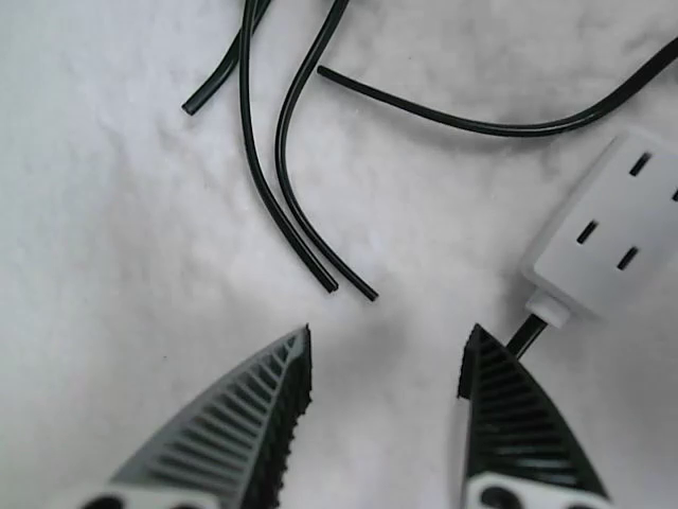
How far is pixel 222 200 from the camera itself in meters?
0.177

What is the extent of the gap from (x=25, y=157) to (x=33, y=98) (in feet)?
0.084

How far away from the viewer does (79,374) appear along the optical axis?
7.32 inches

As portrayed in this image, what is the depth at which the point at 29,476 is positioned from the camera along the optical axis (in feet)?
0.617

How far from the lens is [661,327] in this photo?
0.139m

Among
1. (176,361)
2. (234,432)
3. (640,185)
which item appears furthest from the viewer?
(176,361)

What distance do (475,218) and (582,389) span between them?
0.197 feet

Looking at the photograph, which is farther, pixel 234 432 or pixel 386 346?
pixel 386 346

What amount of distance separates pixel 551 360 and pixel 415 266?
4.9 centimetres

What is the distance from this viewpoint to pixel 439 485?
15.0cm

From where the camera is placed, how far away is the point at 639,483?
0.137 m

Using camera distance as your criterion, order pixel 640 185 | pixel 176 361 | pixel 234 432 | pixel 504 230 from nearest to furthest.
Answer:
1. pixel 234 432
2. pixel 640 185
3. pixel 504 230
4. pixel 176 361

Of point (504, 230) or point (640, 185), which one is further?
point (504, 230)

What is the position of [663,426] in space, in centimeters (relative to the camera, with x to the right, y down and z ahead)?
(9.2, 4.9, 13.6)

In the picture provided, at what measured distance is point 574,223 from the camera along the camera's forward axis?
5.05 inches

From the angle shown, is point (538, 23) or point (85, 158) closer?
point (538, 23)

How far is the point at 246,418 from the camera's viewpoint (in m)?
0.093

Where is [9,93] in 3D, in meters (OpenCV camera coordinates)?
(-0.143, -0.070, 0.207)

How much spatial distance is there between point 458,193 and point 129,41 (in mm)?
144

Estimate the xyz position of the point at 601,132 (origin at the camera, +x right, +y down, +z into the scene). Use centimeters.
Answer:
(8.0, -3.8, 14.7)

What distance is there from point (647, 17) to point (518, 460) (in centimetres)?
14.1

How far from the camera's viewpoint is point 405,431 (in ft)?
0.506

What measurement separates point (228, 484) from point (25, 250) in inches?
6.56
